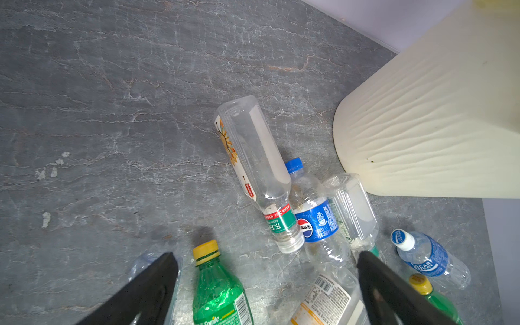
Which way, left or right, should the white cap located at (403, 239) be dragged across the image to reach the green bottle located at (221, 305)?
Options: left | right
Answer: left
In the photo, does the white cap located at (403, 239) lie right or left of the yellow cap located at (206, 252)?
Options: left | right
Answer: right
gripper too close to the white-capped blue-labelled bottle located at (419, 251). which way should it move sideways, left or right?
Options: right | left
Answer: left
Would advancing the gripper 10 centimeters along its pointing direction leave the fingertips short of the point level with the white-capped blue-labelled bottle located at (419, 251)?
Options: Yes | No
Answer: Yes
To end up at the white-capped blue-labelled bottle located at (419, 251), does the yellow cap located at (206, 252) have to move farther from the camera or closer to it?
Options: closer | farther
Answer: farther
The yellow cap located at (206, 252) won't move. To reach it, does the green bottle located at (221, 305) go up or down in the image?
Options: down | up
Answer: up
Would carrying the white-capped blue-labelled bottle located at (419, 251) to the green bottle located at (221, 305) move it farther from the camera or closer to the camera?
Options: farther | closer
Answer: closer
